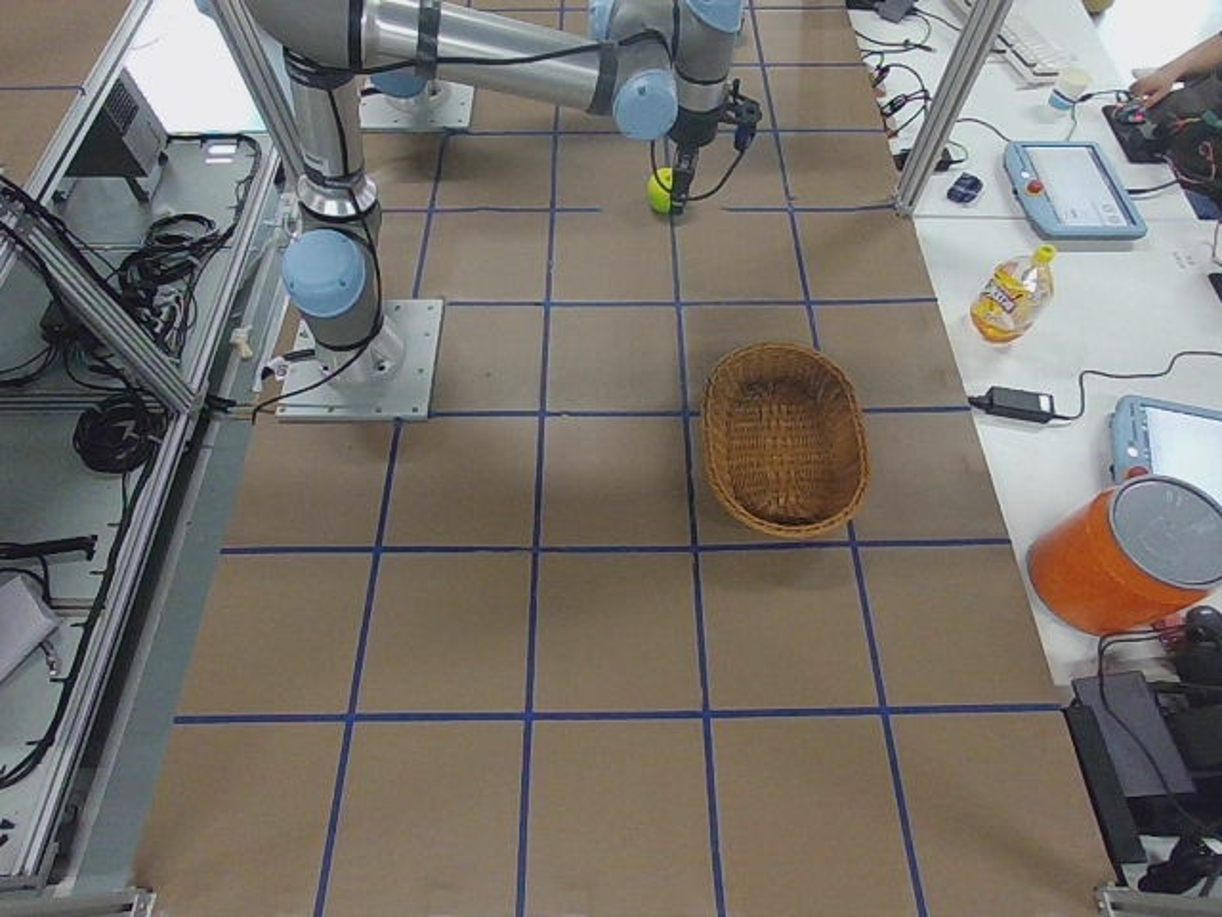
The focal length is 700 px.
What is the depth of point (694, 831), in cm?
87.6
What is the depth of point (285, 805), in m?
0.893
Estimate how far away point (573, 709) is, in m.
0.950
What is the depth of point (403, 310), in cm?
127.3
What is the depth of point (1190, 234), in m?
1.481
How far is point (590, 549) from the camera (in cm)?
106.0
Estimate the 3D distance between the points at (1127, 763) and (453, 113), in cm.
165.1
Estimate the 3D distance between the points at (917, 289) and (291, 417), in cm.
113.7
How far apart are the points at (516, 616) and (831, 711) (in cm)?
45.0
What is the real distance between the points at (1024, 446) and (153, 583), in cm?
206.8
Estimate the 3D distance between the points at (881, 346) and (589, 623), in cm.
70.8
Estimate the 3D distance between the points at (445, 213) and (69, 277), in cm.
86.3
